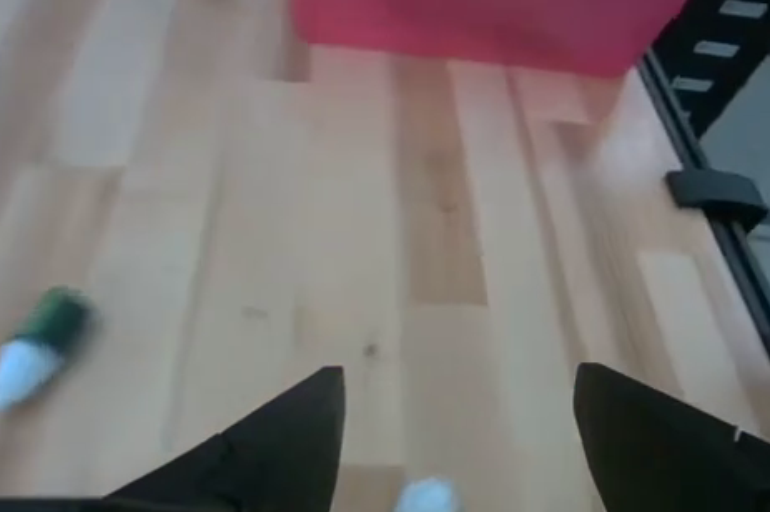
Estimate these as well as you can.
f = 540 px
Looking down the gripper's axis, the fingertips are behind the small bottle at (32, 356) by 82 millimeters.
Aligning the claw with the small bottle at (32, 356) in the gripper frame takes 154 millimeters left and 34 millimeters down.
